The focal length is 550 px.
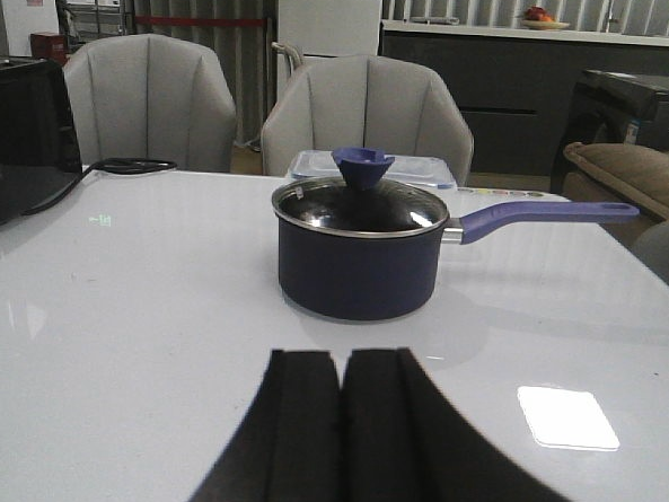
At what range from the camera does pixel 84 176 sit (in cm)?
85.7

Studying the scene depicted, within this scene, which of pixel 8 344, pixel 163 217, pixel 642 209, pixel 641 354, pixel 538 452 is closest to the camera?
pixel 538 452

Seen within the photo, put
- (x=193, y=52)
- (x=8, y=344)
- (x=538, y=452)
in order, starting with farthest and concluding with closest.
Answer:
(x=193, y=52)
(x=8, y=344)
(x=538, y=452)

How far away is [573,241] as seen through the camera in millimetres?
731

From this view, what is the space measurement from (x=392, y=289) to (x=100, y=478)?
27.3 cm

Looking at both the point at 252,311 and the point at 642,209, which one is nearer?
the point at 252,311

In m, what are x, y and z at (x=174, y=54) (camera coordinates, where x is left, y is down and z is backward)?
(0.442, -0.541, -1.527)

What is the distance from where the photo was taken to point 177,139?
5.145ft

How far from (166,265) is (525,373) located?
1.227ft

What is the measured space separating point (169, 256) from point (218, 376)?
23.0 centimetres

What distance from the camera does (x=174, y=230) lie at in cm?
68.8

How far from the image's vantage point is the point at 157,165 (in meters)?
0.92

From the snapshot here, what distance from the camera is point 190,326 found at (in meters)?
0.49

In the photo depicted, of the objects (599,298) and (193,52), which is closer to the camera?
(599,298)

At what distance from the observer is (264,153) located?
1.29 meters

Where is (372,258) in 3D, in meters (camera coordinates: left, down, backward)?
(-0.033, 0.007, -0.483)

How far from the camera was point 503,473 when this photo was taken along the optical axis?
7.9 cm

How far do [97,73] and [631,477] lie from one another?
1.54 metres

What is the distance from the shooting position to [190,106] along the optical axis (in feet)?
5.02

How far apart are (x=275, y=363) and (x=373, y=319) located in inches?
16.12

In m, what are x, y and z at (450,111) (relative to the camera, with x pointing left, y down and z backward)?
(-0.272, -0.328, -1.300)

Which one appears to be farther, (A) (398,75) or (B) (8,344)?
(A) (398,75)

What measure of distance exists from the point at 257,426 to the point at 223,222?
0.65 m
